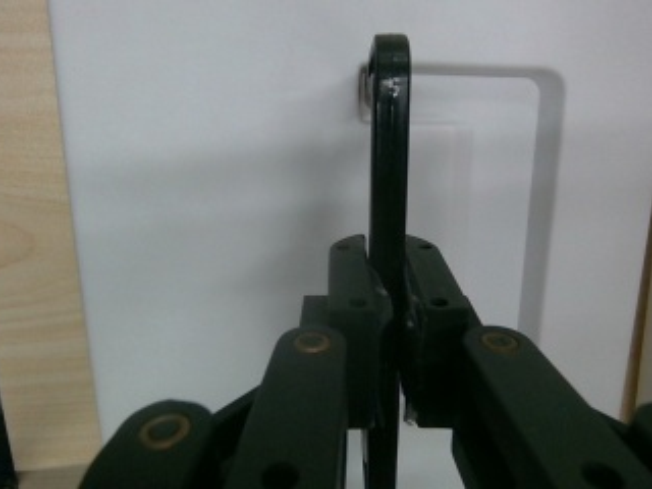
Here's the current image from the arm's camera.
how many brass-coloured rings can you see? three
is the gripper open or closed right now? closed, gripping something
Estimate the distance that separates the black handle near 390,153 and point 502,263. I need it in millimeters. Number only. 106
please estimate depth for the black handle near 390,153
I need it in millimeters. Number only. 86
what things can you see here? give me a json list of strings ["black gripper", "shiny black bar with a rounded top", "white surface", "light wood surface"]
